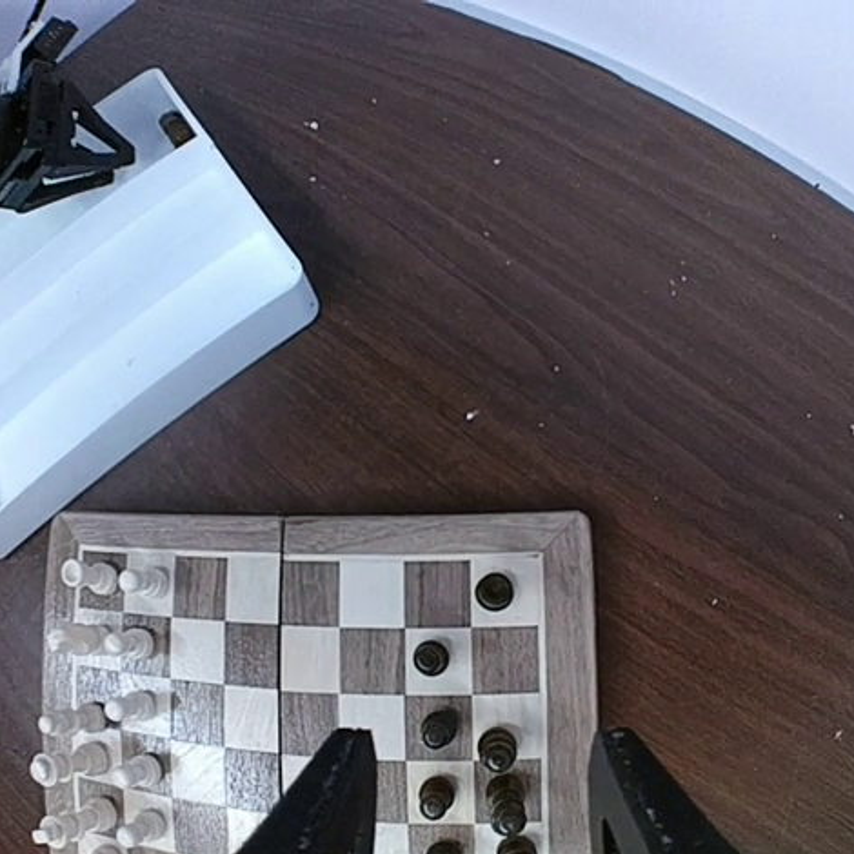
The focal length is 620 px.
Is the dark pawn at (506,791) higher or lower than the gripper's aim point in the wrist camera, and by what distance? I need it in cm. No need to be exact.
down: 15
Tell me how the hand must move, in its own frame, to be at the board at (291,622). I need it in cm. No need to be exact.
left: 8; down: 10; forward: 15
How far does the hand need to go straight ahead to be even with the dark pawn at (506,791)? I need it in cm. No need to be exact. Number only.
9
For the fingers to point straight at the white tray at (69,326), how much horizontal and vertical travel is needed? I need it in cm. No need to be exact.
left: 27; up: 1
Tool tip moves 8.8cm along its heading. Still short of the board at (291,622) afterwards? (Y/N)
Y
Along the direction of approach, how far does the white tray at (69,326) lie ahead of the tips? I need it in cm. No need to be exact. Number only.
28
